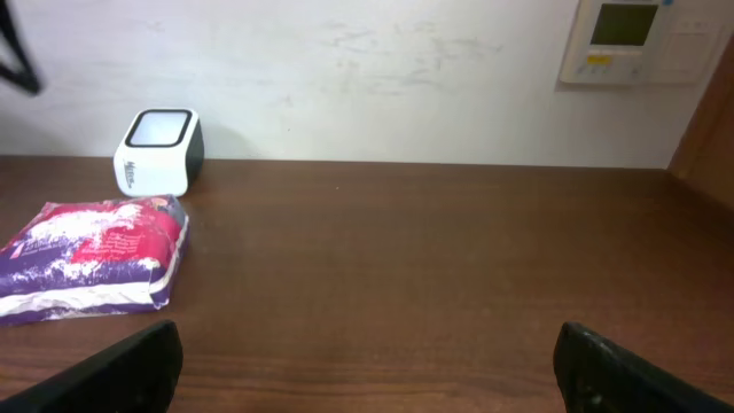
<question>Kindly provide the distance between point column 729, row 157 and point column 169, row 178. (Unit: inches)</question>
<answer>30.8 in.</answer>
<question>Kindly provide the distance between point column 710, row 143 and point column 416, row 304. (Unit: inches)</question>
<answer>22.0 in.</answer>
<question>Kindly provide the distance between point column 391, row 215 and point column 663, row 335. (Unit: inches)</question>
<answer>11.4 in.</answer>
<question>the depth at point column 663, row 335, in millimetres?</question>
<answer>316 mm.</answer>
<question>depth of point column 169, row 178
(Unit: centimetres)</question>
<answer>48.1 cm.</answer>
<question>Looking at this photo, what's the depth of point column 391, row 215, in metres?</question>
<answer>0.475 m.</answer>
